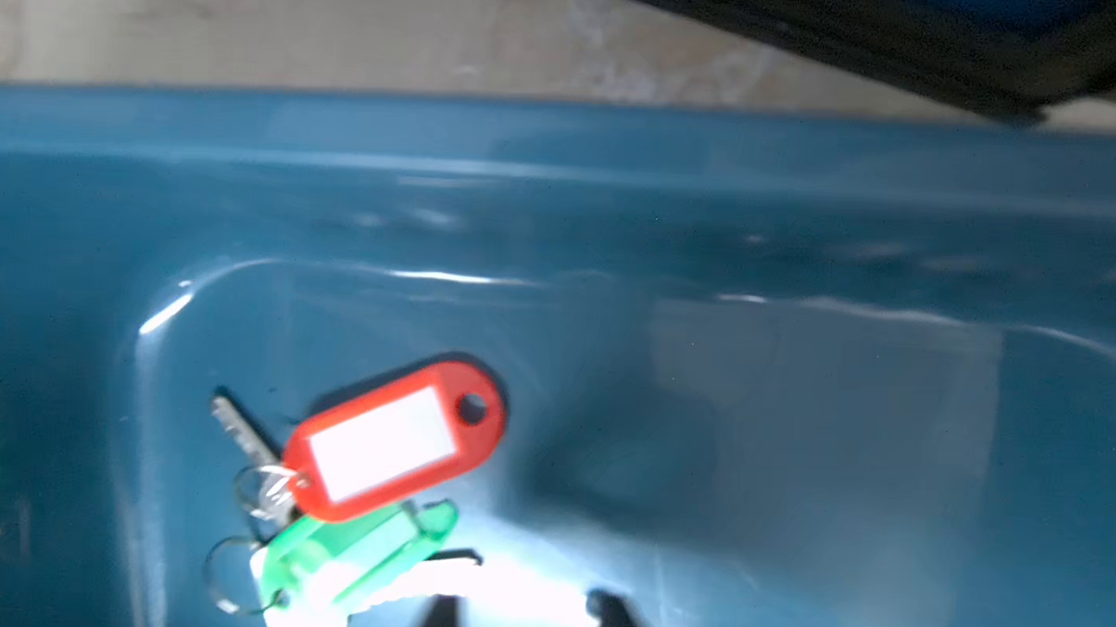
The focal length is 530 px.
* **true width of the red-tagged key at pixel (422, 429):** 0.9 in
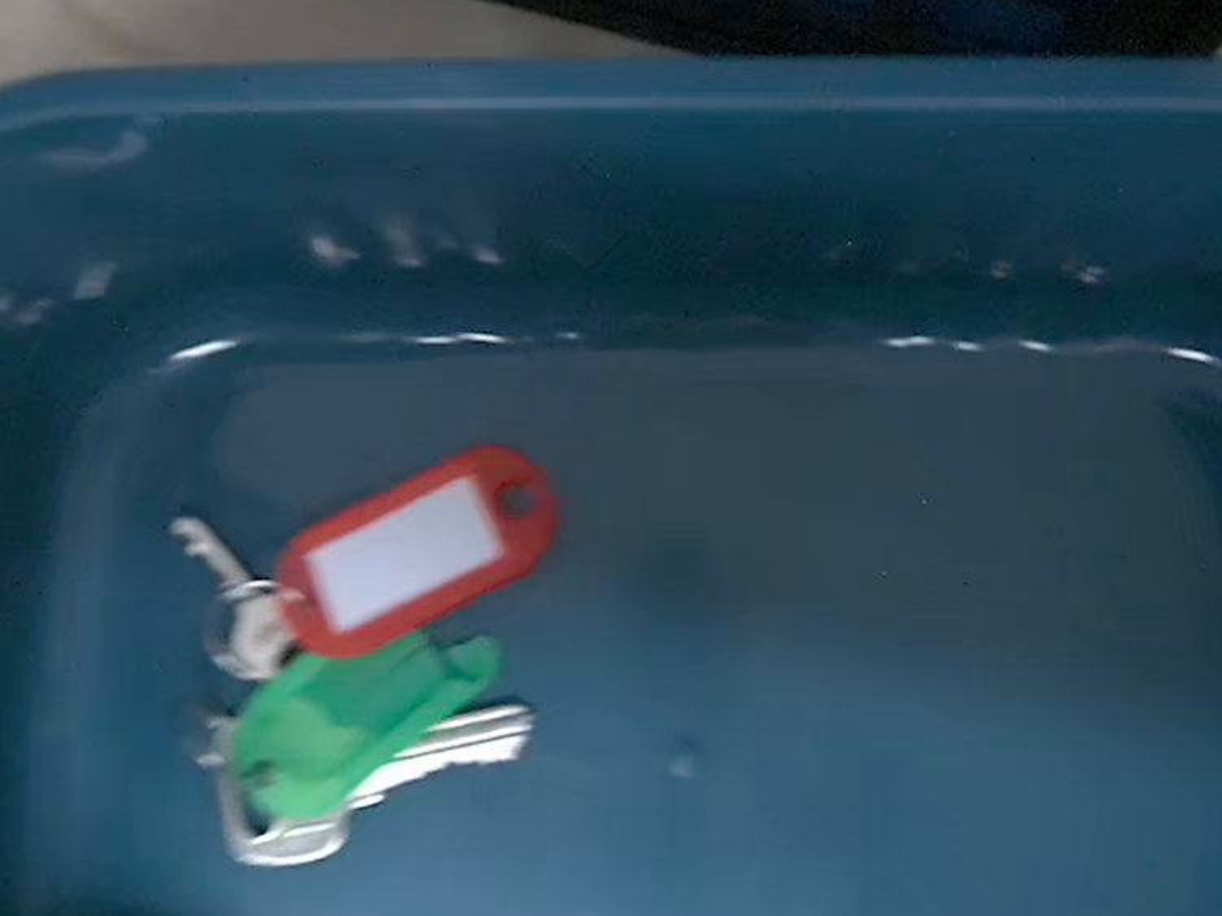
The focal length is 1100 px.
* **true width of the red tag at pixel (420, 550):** 0.9 in
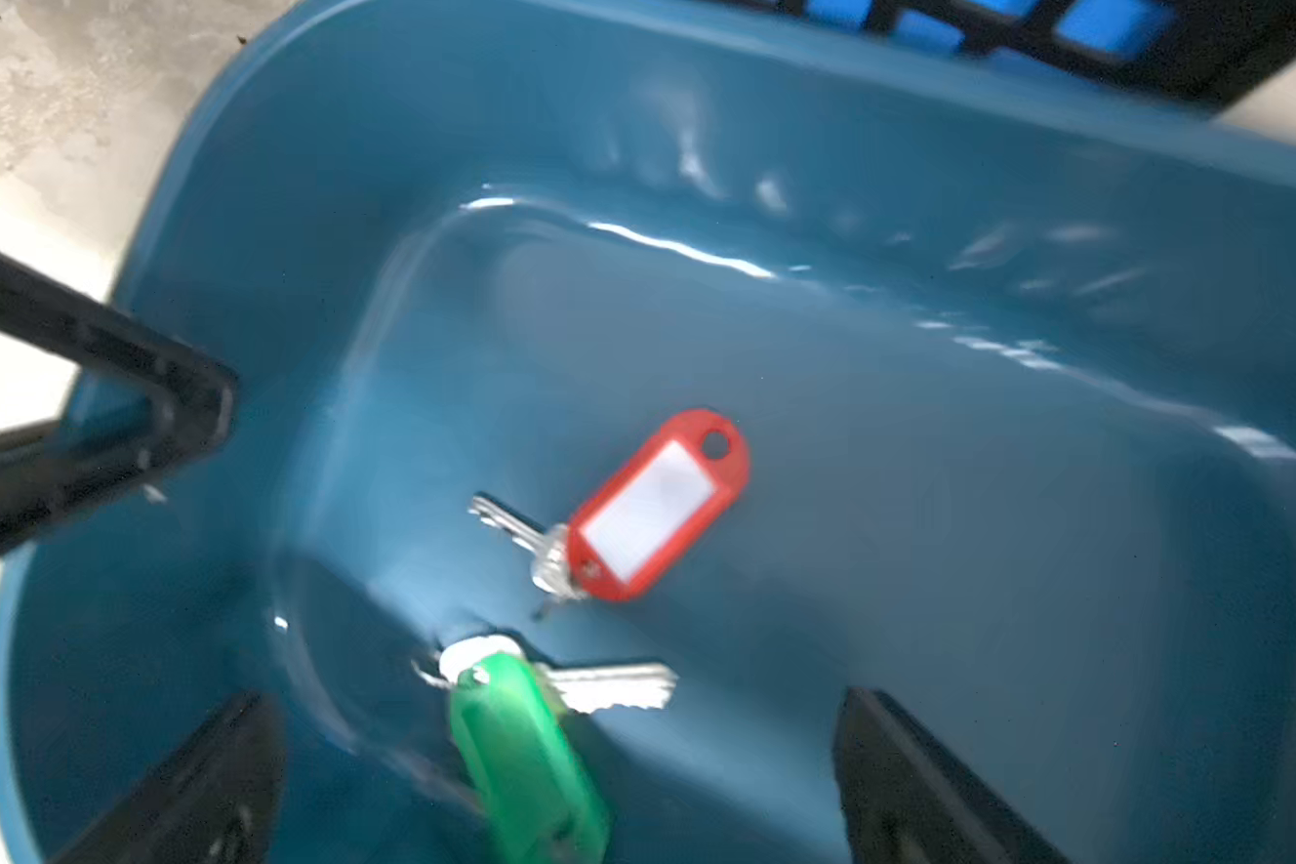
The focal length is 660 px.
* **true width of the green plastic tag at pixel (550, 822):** 0.9 in
